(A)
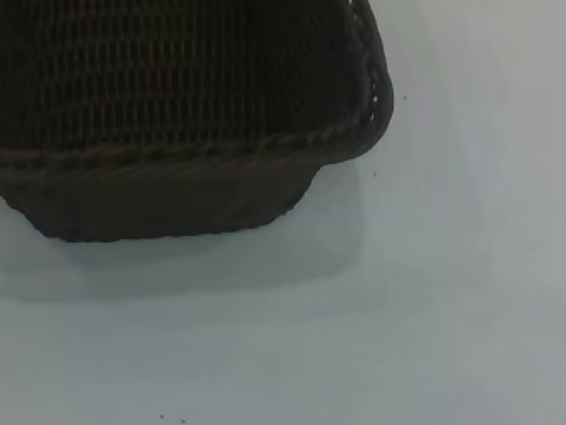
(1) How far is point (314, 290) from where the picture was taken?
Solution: 20.1 in
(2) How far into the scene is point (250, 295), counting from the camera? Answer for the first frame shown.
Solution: 19.8 in
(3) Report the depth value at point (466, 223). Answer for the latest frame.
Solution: 21.5 in
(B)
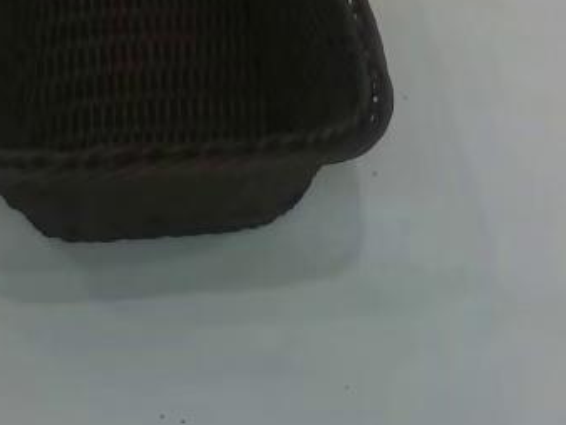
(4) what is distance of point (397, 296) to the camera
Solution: 20.3 in
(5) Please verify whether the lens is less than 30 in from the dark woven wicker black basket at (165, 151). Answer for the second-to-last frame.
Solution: yep
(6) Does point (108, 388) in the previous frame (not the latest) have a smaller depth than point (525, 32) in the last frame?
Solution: yep
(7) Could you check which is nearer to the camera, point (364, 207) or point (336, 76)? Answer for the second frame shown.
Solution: point (336, 76)
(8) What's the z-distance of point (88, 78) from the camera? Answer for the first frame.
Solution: 22.2 in
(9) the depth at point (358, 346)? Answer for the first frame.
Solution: 19.5 in
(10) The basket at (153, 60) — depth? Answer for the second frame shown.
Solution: 22.7 in
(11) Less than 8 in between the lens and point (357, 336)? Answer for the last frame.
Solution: nope
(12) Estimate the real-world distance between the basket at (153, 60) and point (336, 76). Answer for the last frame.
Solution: 5.8 in
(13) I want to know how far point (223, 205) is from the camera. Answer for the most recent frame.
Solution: 18.6 in
